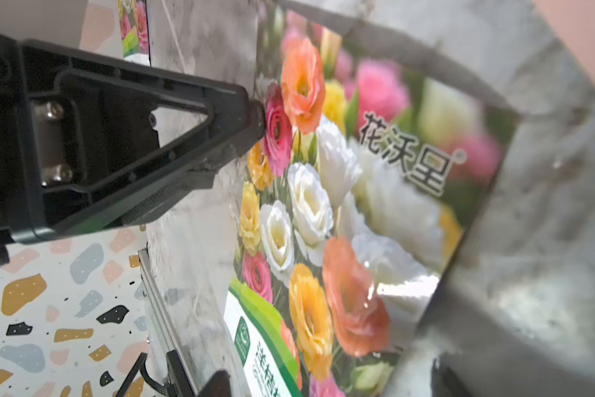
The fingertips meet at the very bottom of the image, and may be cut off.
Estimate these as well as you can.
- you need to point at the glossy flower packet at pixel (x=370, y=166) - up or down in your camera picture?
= up
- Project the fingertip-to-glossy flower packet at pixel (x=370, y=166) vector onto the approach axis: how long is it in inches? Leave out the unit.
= 1.1
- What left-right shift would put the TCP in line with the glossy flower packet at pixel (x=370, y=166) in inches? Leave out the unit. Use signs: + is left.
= -0.4
